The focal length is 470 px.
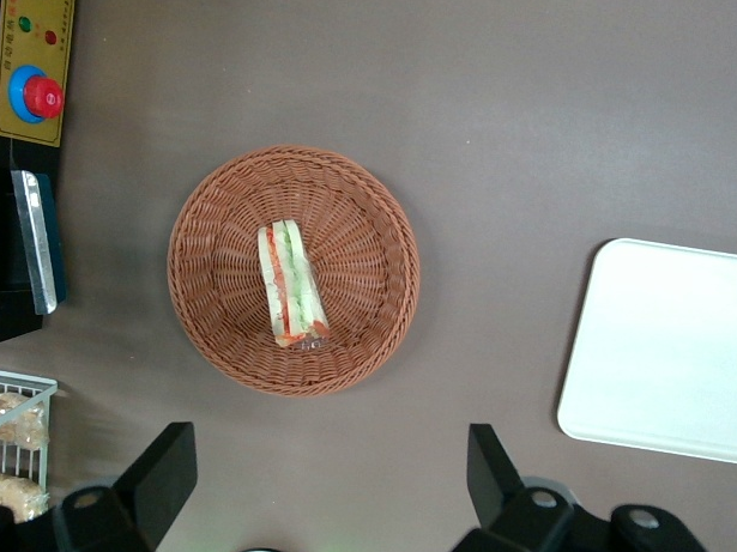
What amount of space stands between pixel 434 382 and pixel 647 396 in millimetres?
273

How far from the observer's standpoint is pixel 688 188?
54.5 centimetres

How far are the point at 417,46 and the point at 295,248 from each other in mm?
272

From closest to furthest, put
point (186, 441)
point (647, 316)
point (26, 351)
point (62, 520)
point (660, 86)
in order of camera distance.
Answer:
point (62, 520) < point (186, 441) < point (660, 86) < point (647, 316) < point (26, 351)

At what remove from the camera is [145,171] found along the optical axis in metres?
0.58

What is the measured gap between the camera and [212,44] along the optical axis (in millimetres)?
547

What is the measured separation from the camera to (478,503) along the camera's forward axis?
13.0 cm

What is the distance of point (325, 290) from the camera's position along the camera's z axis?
0.58 meters

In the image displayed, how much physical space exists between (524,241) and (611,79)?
20.6cm

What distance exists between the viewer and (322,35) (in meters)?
0.54

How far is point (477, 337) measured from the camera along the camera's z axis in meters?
0.59

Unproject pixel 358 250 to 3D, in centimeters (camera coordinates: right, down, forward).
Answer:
(-1.2, -3.0, 56.6)

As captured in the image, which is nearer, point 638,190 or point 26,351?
point 638,190

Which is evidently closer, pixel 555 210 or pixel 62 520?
pixel 62 520

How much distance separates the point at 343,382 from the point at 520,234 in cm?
27.9

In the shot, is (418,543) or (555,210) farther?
(418,543)

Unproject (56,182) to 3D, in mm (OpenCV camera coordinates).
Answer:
(-387, -116, 577)

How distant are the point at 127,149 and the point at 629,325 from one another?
0.66 m

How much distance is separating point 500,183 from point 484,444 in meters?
0.47

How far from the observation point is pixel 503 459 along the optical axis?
0.403ft

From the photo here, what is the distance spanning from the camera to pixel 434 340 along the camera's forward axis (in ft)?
1.95

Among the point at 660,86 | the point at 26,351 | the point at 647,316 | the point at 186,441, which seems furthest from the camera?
the point at 26,351

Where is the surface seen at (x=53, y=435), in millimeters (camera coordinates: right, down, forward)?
(-441, 223, 645)
